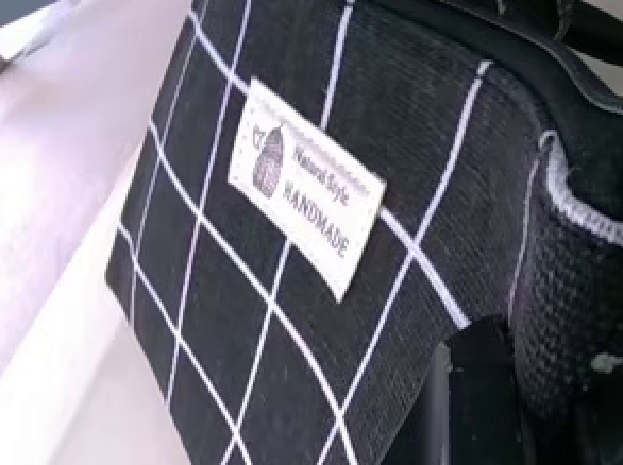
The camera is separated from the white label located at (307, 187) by 163 mm.
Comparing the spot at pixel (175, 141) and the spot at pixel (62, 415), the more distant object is the spot at pixel (62, 415).
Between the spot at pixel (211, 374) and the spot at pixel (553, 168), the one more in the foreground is the spot at pixel (553, 168).
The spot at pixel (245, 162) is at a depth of 192 mm.
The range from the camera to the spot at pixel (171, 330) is 230 mm.
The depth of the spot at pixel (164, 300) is 235 mm.
